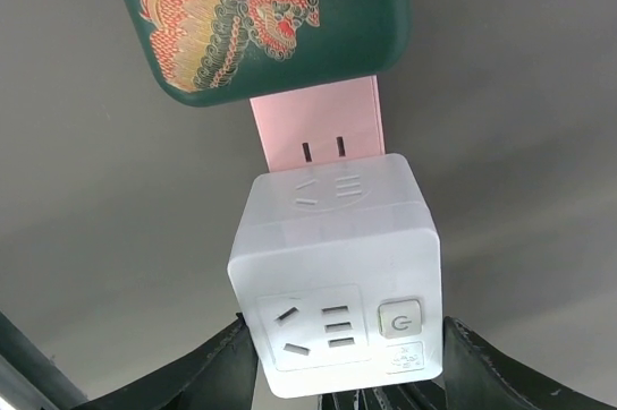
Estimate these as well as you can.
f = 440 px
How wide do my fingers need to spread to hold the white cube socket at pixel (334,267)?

6 cm

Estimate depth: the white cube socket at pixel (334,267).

12 cm

